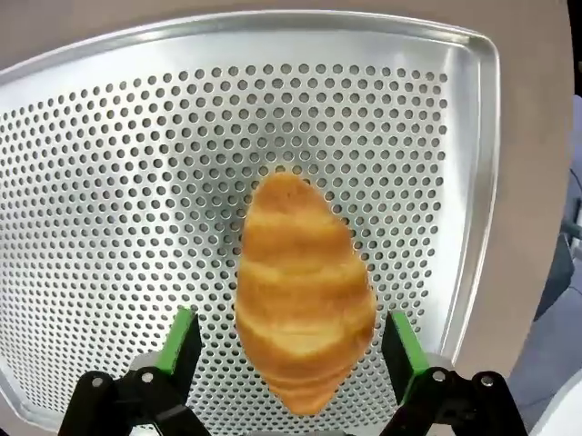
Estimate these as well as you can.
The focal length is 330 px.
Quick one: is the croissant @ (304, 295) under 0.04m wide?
No.
